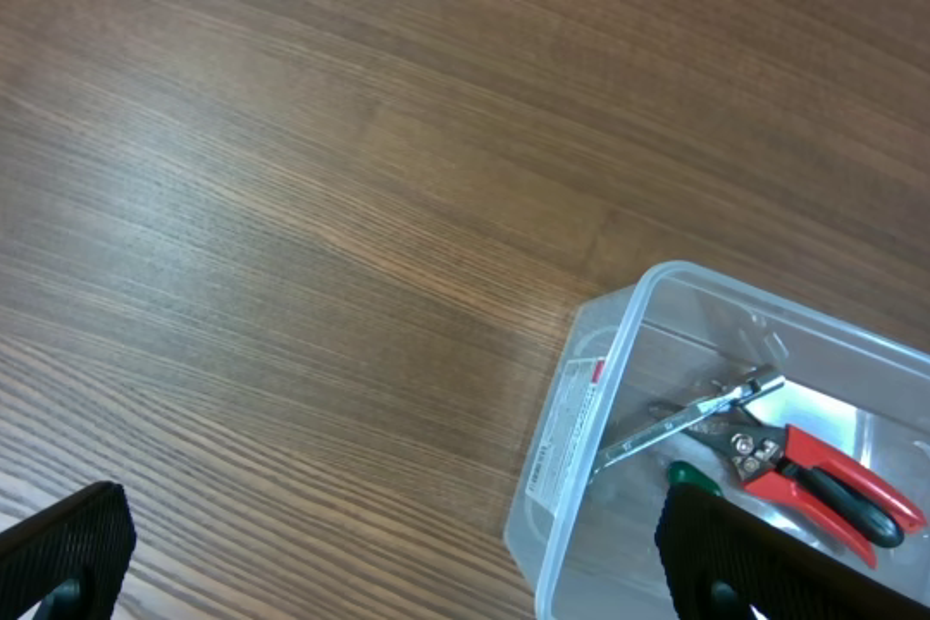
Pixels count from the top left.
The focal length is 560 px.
What distance along the pointing axis separates the jaws from the container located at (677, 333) (centimeters)?
approximately 24.5 cm

How far across, left or right, is the container from the jaws (centimeters)?
17.8 cm to the right

